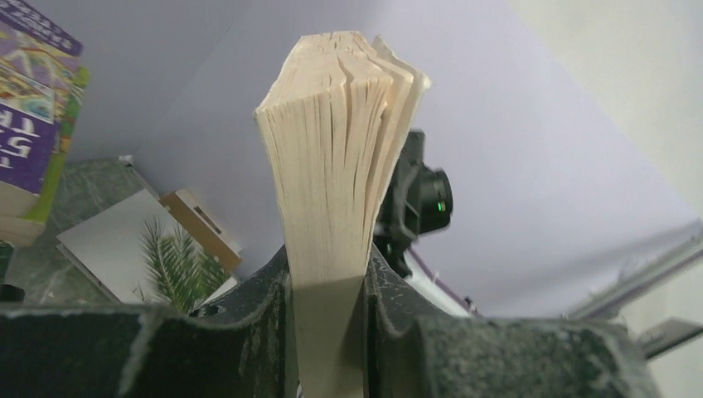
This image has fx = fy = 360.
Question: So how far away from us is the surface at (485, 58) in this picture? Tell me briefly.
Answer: The estimated depth of the surface at (485, 58) from the camera is 73.4 centimeters.

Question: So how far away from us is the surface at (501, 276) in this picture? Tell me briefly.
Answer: The estimated depth of the surface at (501, 276) from the camera is 82.2 centimeters.

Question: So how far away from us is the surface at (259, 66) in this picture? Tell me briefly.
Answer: The estimated depth of the surface at (259, 66) from the camera is 82.5 centimeters.

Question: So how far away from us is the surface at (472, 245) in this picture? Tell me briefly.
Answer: The estimated depth of the surface at (472, 245) from the camera is 82.1 centimeters.

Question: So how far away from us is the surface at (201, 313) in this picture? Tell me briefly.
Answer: The estimated depth of the surface at (201, 313) from the camera is 7.3 centimeters.

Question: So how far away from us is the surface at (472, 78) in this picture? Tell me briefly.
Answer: The estimated depth of the surface at (472, 78) from the camera is 74.6 centimeters.

